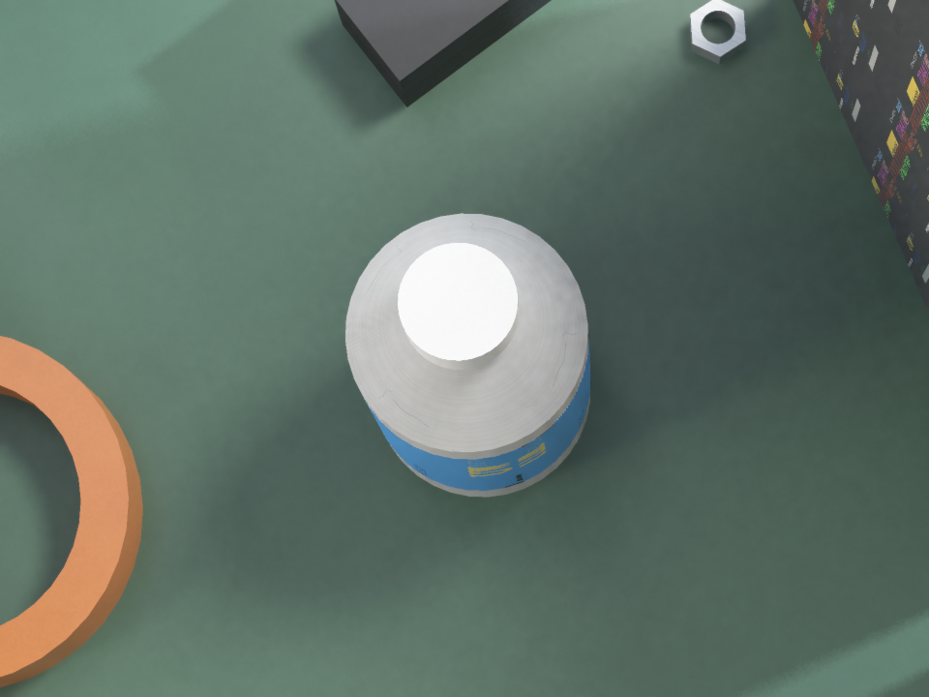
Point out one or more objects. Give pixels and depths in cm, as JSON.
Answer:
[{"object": "nut", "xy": [722, 14], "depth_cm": 80.8}]

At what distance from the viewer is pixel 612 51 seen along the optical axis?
2.670 feet

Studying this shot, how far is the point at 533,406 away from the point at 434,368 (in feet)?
0.10

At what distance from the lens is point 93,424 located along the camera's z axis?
777 mm

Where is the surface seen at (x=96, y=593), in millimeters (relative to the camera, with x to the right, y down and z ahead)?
(-106, 70, 768)

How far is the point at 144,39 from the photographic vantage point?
0.82 metres

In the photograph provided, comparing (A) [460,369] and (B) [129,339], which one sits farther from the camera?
(B) [129,339]

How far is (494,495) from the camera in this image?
789 mm

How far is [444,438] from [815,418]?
14.2 cm

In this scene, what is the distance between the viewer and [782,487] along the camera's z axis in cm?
78.7

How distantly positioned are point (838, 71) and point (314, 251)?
0.17 meters

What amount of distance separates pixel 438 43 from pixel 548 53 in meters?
0.04

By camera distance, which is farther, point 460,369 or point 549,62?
point 549,62

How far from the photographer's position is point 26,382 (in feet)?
2.56

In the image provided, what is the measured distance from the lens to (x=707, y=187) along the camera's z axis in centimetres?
80.5

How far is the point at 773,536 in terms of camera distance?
0.78 m

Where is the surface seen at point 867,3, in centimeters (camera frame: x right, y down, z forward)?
(10.7, -9.2, 71.1)

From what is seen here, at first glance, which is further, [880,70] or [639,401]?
[639,401]
